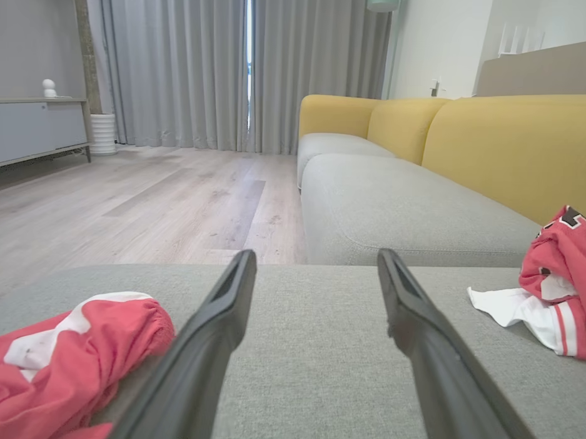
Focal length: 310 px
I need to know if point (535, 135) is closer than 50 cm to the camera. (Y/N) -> N.
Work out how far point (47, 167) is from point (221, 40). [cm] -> About 202.4 cm apart.
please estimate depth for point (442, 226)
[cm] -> Depth: 63.3 cm.
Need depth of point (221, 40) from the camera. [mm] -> Close to 3253 mm.
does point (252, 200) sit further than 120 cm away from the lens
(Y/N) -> Y.
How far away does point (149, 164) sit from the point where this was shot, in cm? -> It's 264.5 cm away.
